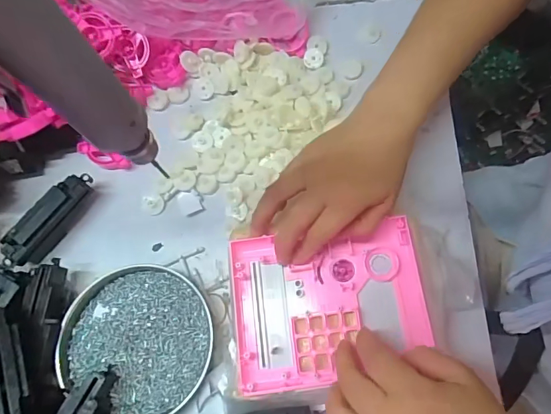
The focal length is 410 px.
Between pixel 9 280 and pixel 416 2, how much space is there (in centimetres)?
52.0

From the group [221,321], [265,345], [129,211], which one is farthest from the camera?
[129,211]

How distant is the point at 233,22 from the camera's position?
458 mm

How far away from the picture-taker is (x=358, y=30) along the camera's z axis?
1.566ft

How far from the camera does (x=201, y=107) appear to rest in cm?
46.5

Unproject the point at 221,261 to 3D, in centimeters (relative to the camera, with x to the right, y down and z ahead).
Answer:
(-5.2, 5.4, 41.0)

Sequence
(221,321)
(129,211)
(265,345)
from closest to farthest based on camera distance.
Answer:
(265,345) < (221,321) < (129,211)

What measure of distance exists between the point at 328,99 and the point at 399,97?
12.2cm

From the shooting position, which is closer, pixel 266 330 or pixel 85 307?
pixel 266 330

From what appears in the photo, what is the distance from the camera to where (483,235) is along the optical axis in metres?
0.440

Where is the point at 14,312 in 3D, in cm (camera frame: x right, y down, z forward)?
(-23.2, 9.5, 38.8)

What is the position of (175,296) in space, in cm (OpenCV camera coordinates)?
(-9.1, 8.3, 38.9)

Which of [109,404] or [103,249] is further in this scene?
[103,249]

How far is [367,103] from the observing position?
34.5 cm

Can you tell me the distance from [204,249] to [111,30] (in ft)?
0.822

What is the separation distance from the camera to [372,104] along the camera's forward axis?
1.123ft

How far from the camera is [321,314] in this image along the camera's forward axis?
1.177ft

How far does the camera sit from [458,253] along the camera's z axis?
15.26 inches

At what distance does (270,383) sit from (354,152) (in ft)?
0.667

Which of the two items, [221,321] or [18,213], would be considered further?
[18,213]

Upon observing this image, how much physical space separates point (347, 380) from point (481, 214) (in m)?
0.276

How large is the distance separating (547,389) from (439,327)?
0.157m

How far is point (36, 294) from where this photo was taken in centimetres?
39.0
